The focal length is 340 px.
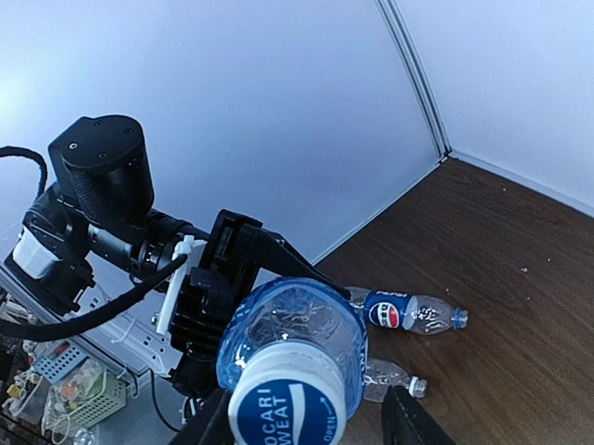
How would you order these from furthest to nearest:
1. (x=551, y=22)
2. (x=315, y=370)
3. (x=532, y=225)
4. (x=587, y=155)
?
(x=532, y=225) → (x=587, y=155) → (x=551, y=22) → (x=315, y=370)

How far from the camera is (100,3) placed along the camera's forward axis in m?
0.443

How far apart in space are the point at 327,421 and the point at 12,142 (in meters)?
0.695

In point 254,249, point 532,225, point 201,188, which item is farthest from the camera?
point 201,188

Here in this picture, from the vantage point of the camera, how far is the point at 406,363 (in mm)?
482

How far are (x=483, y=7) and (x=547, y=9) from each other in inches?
4.92

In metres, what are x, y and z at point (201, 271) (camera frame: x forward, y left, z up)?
(0.167, 0.048, -0.025)

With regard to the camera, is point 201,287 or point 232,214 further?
point 232,214

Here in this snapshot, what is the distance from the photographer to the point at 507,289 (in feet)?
1.543

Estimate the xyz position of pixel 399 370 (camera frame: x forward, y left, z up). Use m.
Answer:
(0.444, -0.147, -0.213)

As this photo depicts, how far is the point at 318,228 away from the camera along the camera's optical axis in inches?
31.17

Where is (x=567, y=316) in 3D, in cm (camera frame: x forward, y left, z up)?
(37.8, -39.8, -14.0)

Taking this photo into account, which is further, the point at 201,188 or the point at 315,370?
the point at 201,188

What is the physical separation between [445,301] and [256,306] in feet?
1.606

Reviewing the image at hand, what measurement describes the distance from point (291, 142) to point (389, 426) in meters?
0.645

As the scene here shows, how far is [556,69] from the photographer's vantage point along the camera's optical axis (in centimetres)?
38.9

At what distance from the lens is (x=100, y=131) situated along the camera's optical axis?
0.191 meters

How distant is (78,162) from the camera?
17.2cm

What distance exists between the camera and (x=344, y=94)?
689 mm

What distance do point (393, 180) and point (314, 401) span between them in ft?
2.631

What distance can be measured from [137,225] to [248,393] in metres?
0.191

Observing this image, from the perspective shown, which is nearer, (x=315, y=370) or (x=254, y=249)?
(x=315, y=370)

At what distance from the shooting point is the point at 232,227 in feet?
0.726
